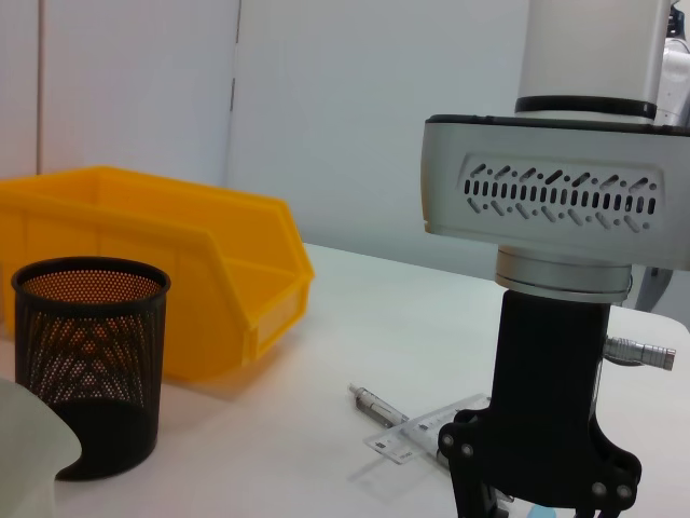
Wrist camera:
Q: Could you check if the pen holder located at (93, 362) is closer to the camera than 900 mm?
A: Yep.
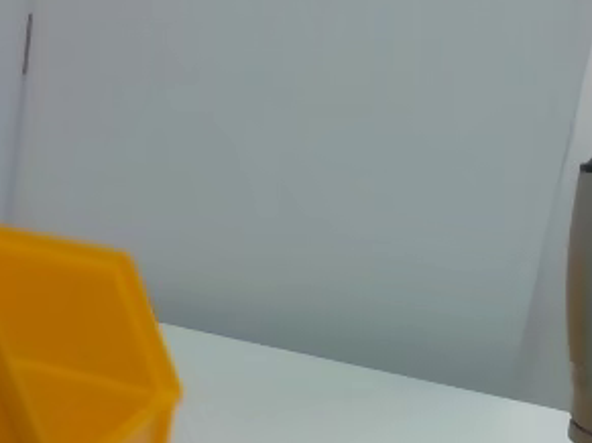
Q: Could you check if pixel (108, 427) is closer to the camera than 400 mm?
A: Nope.
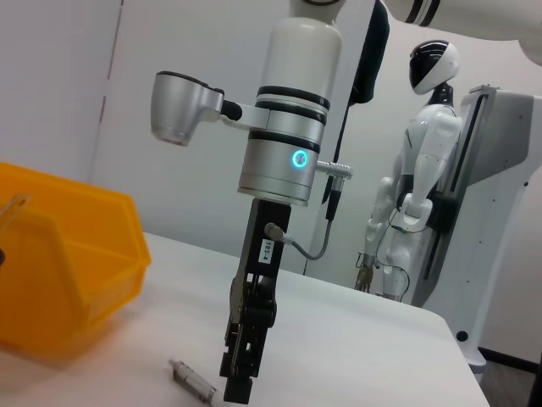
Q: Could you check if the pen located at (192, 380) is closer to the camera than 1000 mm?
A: Yep.
